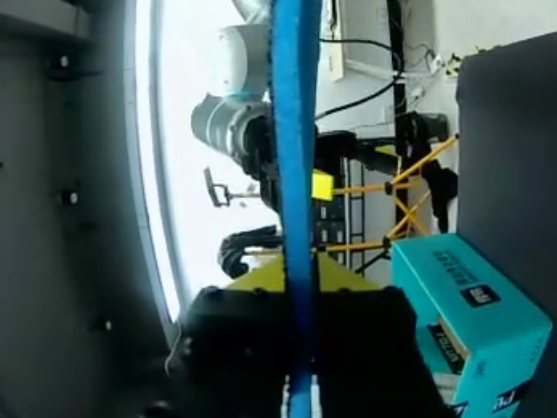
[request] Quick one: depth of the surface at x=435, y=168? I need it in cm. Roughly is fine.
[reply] about 239 centimeters
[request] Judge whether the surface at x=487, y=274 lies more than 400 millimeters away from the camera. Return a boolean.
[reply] true
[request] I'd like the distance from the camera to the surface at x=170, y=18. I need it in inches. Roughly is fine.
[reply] about 110 inches
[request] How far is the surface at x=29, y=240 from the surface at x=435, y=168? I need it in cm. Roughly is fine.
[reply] about 335 centimeters
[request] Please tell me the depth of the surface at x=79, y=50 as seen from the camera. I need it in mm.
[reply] about 2634 millimeters
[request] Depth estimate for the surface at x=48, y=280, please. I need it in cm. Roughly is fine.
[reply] about 250 centimeters
